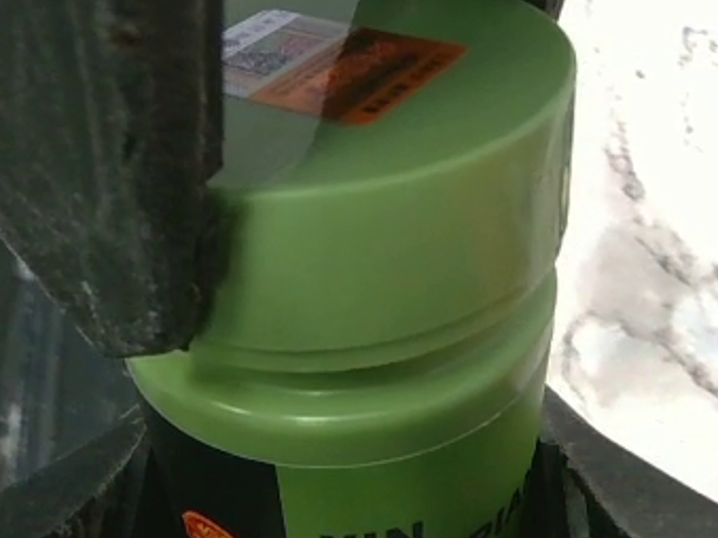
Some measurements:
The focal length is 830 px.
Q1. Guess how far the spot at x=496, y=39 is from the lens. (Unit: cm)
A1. 7.9 cm

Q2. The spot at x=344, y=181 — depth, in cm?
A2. 6.1 cm

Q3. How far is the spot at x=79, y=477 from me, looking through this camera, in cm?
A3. 9.6 cm

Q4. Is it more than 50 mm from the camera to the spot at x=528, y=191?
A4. yes

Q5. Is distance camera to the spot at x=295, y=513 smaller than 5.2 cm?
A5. no

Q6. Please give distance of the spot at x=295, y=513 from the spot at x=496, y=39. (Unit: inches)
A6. 2.0 in

